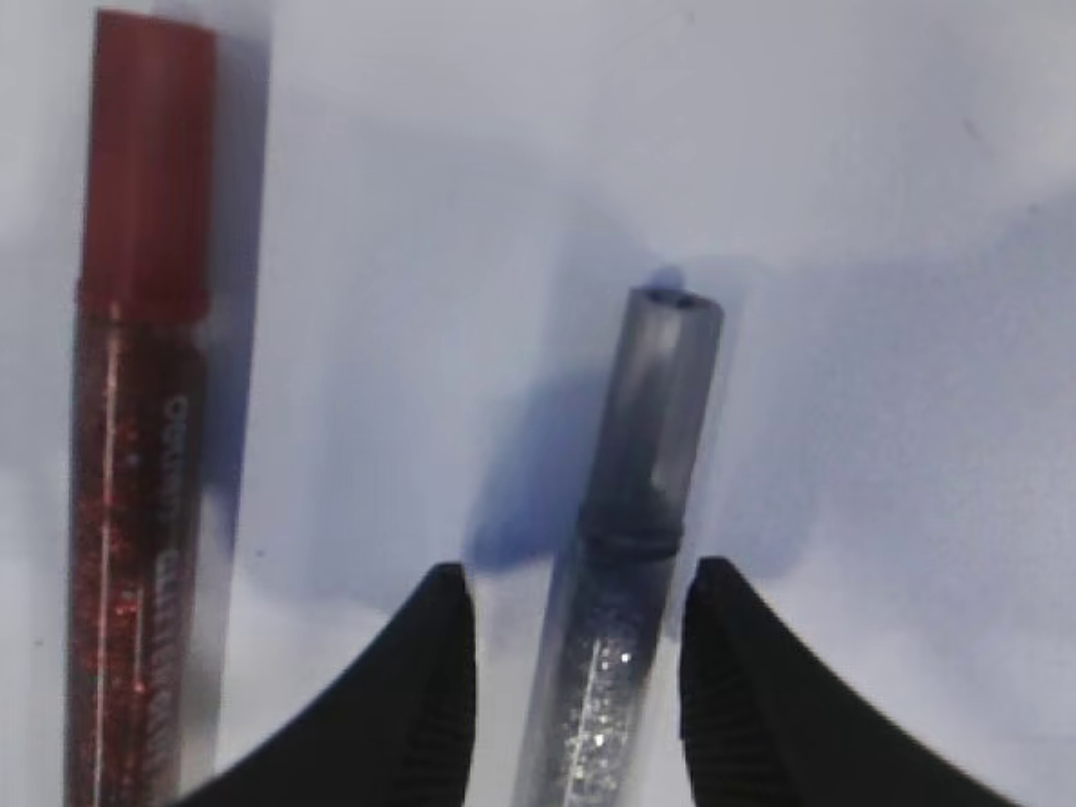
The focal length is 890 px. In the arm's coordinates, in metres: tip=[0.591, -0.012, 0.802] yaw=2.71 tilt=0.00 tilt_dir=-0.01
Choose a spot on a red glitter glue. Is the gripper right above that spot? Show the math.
Red glitter glue: pixel (141, 297)
Spot straight below the gripper: (573, 586)
Gap right in the picture ~ -0.049 m
Gap up in the picture ~ 0.042 m
Picture right, in the arm's axes = (cos(yaw), sin(yaw)) = (cos(2.71), sin(2.71)) = (-0.908, 0.418)
Picture up, in the arm's axes = (-sin(yaw), cos(yaw)) = (-0.418, -0.908)
Move = gap right * picture right + gap up * picture up = -0.049 * (-0.908, 0.418) + 0.042 * (-0.418, -0.908) = (0.027, -0.059) m
New position = tip + move = (0.591, -0.012) + (0.027, -0.059) = (0.618, -0.071) m
Distance to move = sqrt(0.027**2 + (-0.059)**2) = 0.065 m
Lined up (within 0.02 m)? 0.065 >= 0.02, so no
